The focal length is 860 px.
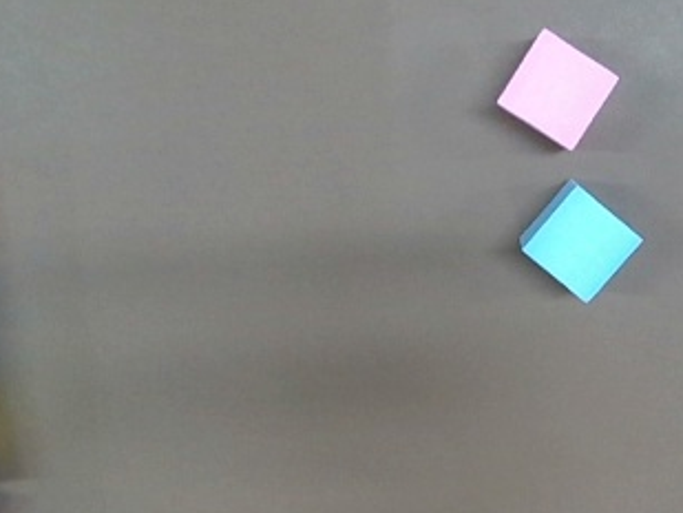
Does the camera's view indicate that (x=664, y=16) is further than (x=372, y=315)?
No

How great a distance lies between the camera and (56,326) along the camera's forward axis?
2.379 ft

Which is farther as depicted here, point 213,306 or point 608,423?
point 213,306

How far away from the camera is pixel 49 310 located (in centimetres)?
72.4

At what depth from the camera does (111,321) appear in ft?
2.347

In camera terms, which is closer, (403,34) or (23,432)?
(403,34)

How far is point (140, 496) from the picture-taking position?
29.01 inches

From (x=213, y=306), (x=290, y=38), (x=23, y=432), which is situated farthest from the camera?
(x=23, y=432)

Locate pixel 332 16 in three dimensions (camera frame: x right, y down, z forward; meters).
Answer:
(-0.005, -0.177, 0.639)

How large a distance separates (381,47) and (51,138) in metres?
0.265

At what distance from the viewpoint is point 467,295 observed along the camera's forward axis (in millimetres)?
654

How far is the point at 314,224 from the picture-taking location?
66.9cm

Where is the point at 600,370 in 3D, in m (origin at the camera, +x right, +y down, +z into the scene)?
(0.200, 0.089, 0.643)

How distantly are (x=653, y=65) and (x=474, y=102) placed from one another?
0.135m

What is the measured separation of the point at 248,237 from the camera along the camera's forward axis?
0.681 meters

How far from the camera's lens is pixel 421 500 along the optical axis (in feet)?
2.263

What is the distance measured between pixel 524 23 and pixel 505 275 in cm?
18.9

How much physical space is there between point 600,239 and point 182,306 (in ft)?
1.085

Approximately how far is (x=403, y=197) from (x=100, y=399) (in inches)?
11.66

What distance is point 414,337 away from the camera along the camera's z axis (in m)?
0.668

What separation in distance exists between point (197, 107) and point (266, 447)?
273 mm

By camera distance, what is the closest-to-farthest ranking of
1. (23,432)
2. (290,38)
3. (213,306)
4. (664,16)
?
(664,16), (290,38), (213,306), (23,432)

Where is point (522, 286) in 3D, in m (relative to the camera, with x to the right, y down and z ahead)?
(0.139, 0.023, 0.644)
